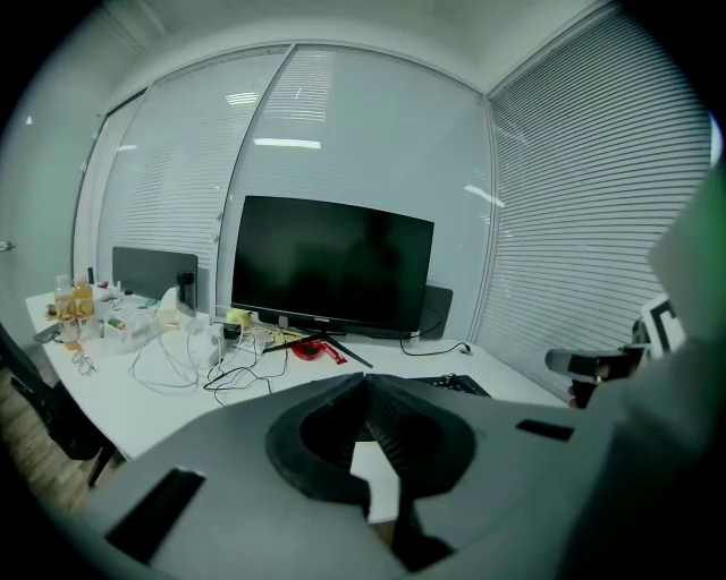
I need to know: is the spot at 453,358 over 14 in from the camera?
yep
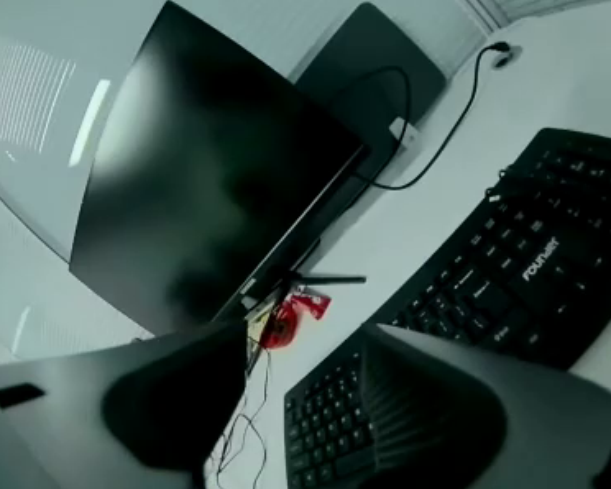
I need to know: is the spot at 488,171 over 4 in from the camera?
yep
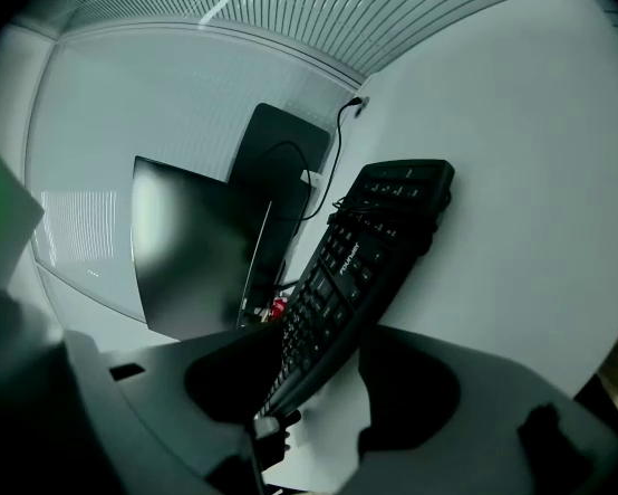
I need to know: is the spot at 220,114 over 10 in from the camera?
yep
